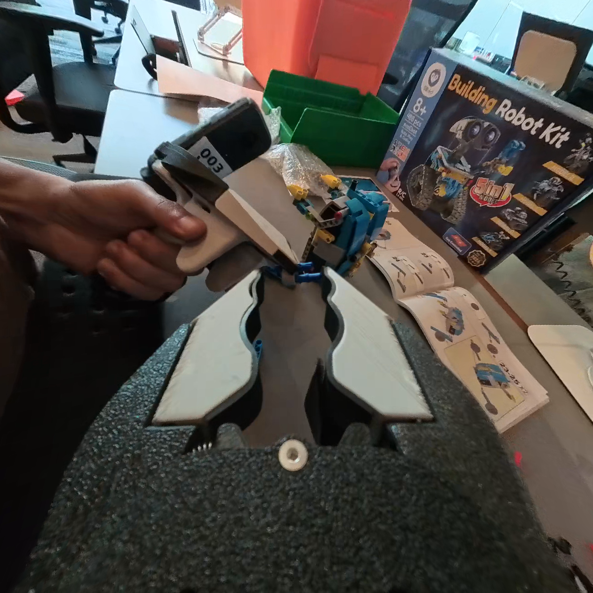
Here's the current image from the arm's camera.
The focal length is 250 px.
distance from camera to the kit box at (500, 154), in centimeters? 37.4 cm
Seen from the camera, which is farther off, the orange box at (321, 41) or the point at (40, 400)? the orange box at (321, 41)
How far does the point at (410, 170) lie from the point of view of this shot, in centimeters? 51.0 cm
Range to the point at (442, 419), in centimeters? 6.2 cm
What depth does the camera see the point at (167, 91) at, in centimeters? 52.9 cm
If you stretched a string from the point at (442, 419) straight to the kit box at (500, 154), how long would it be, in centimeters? 48.1 cm
